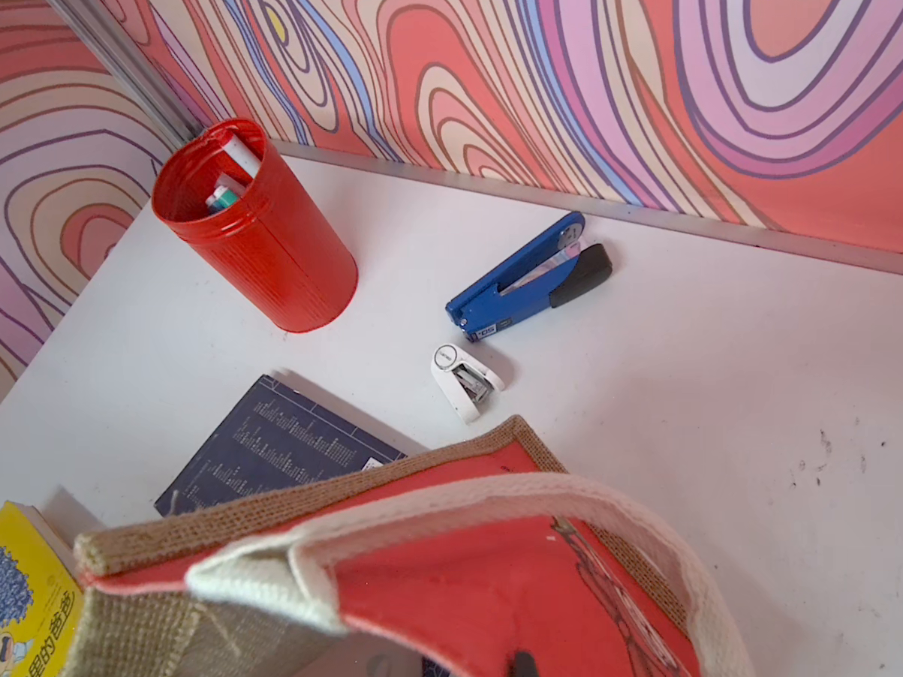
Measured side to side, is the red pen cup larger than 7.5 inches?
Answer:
Nope
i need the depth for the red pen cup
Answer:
17.0 inches
